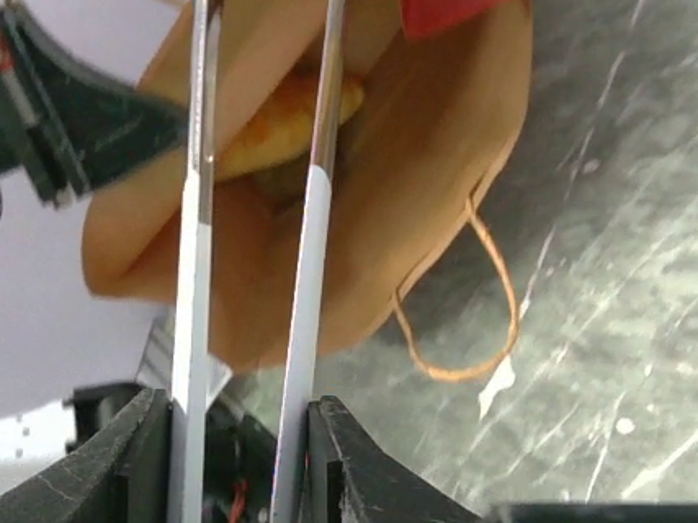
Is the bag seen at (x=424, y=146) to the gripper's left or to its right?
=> right
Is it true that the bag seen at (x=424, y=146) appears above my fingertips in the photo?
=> yes
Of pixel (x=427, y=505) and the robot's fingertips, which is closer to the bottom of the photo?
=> pixel (x=427, y=505)
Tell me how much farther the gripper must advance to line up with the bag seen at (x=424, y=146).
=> 28.1 centimeters
